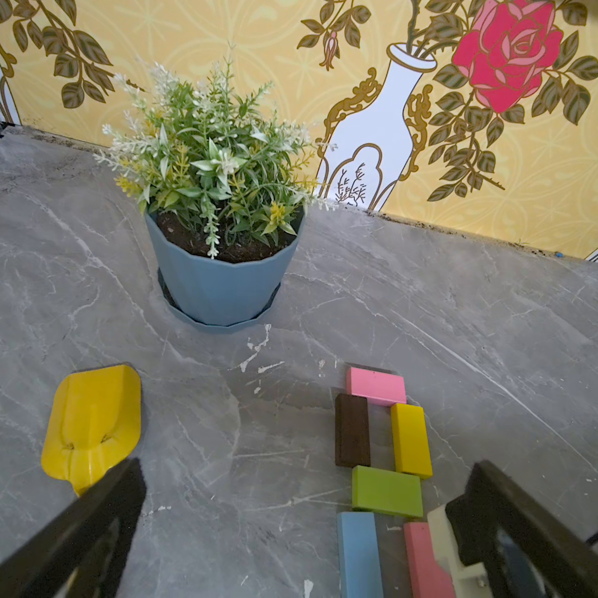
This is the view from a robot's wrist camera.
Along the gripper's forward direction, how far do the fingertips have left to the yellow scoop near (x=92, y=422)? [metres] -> 0.123
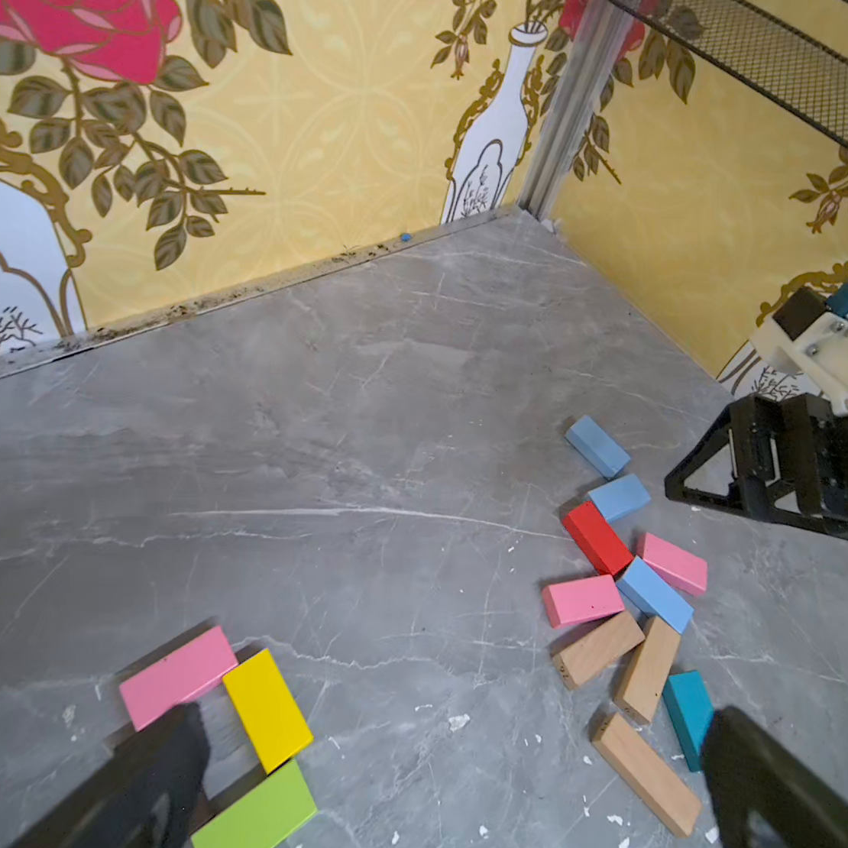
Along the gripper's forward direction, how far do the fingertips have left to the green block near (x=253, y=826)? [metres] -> 0.099
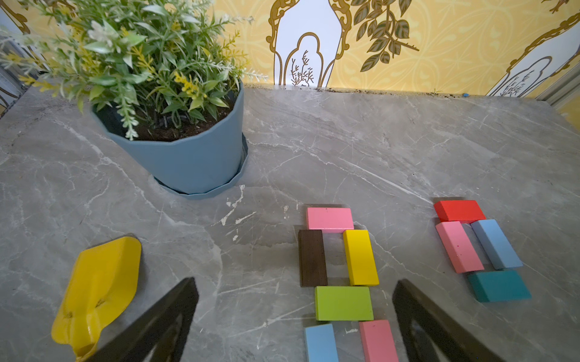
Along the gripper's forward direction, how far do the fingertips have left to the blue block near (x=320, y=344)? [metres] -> 0.044
